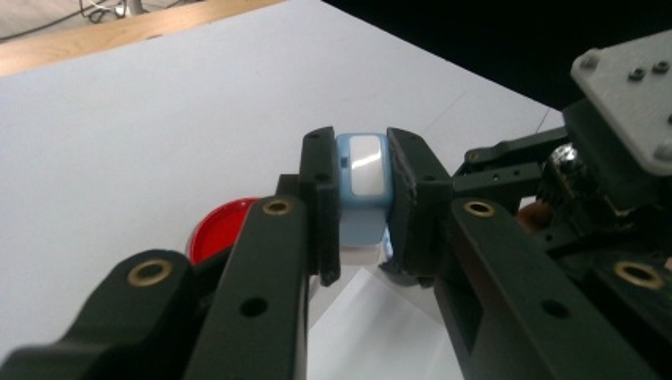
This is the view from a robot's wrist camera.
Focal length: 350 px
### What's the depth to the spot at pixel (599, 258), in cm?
roughly 6.4 cm

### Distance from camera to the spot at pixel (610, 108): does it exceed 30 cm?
no

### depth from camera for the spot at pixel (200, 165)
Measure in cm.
roughly 26.1 cm

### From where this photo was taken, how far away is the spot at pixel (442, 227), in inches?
roughly 3.3 in

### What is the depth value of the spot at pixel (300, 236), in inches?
roughly 2.7 in

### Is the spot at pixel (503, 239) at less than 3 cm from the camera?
no

